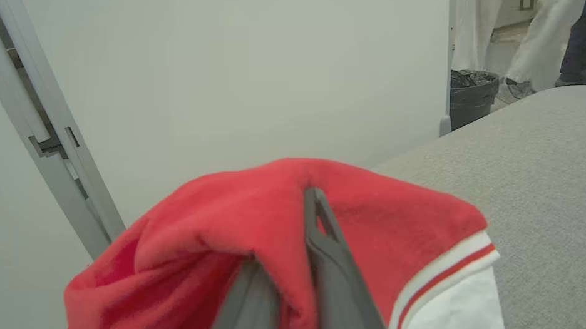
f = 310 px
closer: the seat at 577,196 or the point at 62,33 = the seat at 577,196
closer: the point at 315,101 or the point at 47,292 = the point at 47,292
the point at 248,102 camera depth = 63.5 cm
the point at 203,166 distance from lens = 62.1 cm
